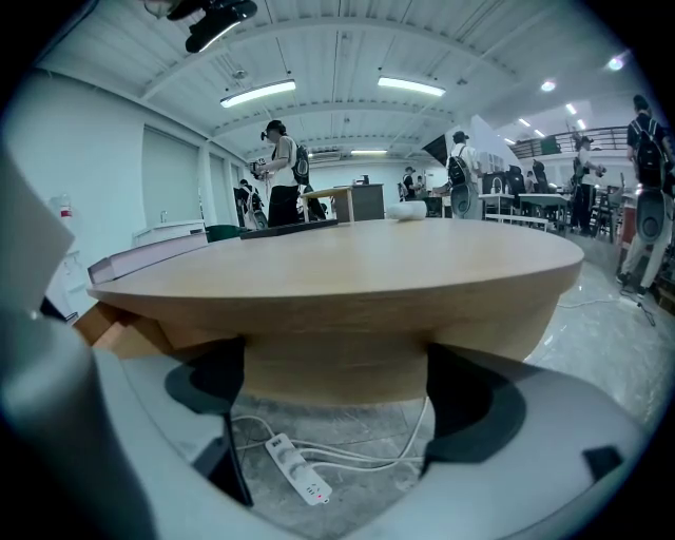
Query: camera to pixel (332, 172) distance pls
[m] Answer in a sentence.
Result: It's roughly 4.63 metres from the lens.
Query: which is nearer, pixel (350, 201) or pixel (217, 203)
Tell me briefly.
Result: Pixel (350, 201), by the look of it.
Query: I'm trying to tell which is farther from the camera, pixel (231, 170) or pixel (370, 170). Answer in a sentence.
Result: Pixel (370, 170) is further away.
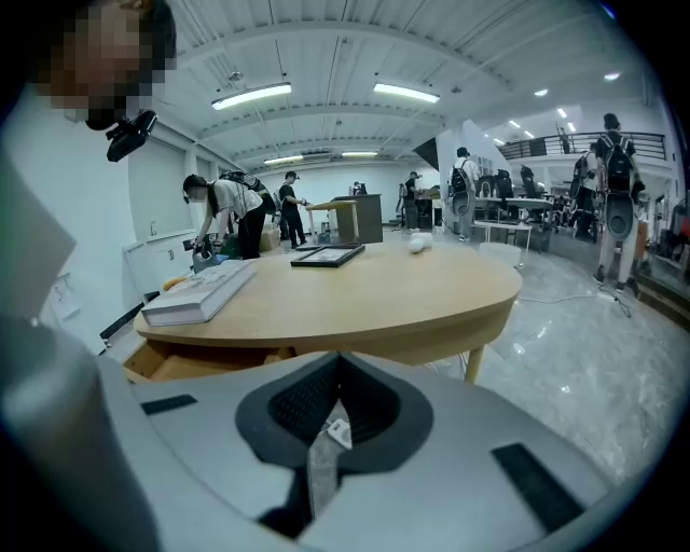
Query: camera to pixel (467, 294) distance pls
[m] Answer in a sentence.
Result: It's roughly 0.21 metres from the lens.
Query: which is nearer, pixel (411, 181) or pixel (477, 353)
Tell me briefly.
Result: Pixel (477, 353), by the look of it.
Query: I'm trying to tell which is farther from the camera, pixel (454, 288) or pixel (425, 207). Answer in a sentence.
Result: Pixel (425, 207) is further away.
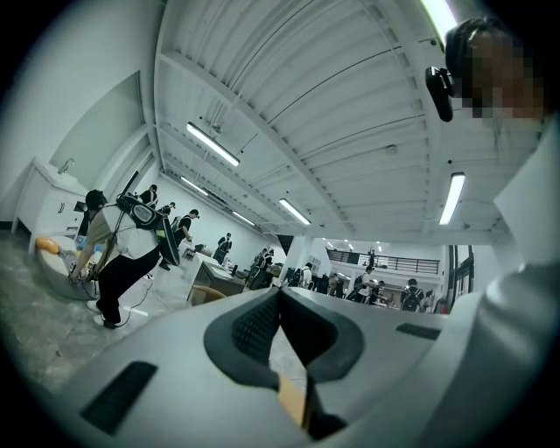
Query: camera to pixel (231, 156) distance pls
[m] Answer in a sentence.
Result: It's roughly 2.14 metres from the lens.
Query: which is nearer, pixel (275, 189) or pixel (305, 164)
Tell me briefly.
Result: Pixel (305, 164), by the look of it.
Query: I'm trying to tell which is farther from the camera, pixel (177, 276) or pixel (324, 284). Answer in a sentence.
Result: Pixel (324, 284) is further away.
